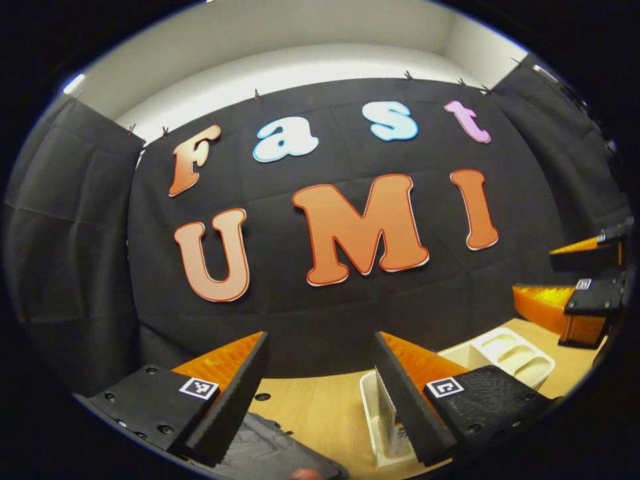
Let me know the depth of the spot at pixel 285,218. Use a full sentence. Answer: Judging by eye, the spot at pixel 285,218 is 597 millimetres from the camera.
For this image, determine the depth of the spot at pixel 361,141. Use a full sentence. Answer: The spot at pixel 361,141 lies at roughly 599 millimetres from the camera.
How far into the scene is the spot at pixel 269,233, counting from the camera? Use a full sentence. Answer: The image puts the spot at pixel 269,233 at a depth of 598 millimetres.
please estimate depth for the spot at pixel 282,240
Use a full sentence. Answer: From where the picture was taken, the spot at pixel 282,240 is about 596 millimetres away.
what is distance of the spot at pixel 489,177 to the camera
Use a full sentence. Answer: The spot at pixel 489,177 has a depth from the camera of 552 millimetres.
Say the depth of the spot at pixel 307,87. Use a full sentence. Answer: The z-distance from the camera to the spot at pixel 307,87 is 623 millimetres.
